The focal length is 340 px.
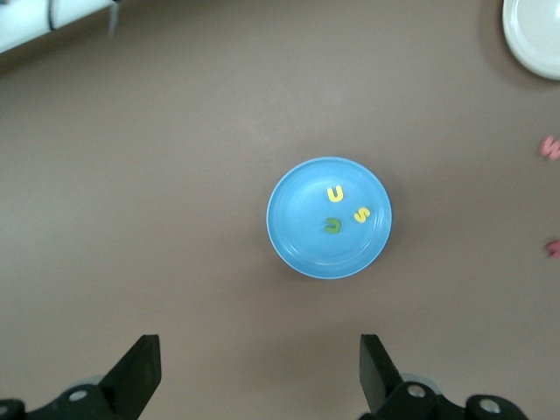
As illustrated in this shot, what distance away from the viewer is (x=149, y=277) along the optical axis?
2.000ft

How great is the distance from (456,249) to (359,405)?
33.4cm

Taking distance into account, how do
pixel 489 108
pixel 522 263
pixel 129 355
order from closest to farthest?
pixel 129 355
pixel 489 108
pixel 522 263

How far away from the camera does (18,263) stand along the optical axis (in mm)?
626

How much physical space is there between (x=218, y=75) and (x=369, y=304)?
1.492ft

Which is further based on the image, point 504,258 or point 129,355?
point 504,258

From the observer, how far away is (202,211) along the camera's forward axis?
57.9cm

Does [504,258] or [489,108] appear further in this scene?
[504,258]

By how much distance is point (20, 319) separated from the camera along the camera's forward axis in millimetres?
647

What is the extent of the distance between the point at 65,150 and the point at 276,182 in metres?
0.371

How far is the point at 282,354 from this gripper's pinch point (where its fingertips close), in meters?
0.491

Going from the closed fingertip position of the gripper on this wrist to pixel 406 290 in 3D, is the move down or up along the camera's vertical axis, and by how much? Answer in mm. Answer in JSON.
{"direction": "down", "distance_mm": 69}

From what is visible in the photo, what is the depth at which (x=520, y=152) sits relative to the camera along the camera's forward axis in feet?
1.711

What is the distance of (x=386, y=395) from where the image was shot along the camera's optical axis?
0.113 meters

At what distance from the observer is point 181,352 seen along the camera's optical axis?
631mm

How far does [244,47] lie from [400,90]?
0.251 m

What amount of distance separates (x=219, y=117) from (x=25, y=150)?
0.350 metres

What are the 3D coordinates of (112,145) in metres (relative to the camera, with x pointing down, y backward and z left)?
(-0.116, -0.572, 0.289)

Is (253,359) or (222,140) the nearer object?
(222,140)

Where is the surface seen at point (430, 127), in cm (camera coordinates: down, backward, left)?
(-13.5, -52.6, -23.1)

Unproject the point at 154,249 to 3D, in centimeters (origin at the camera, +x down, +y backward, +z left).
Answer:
(6.4, -59.9, 22.7)

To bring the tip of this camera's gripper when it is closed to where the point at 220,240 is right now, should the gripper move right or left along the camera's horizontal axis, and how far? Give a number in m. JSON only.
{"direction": "left", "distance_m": 0.096}

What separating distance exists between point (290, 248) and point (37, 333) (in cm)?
52.5

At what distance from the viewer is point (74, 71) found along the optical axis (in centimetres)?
55.4

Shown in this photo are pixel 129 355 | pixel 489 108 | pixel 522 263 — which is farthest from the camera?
pixel 522 263

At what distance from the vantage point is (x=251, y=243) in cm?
58.3

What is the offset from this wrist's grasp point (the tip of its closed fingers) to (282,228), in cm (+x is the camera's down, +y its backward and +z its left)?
(-3.8, -39.5, -0.9)
